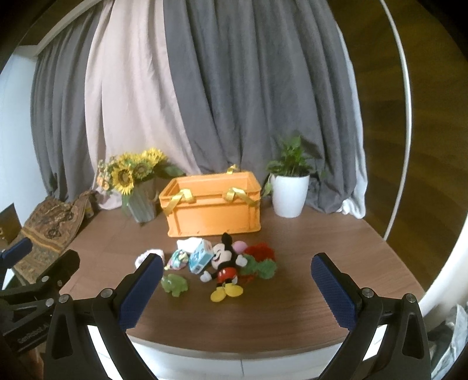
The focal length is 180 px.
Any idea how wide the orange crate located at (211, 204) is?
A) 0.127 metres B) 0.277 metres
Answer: B)
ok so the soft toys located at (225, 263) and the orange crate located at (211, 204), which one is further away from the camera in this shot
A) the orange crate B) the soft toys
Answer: A)
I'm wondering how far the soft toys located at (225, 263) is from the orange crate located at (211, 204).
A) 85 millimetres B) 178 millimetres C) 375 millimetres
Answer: B)
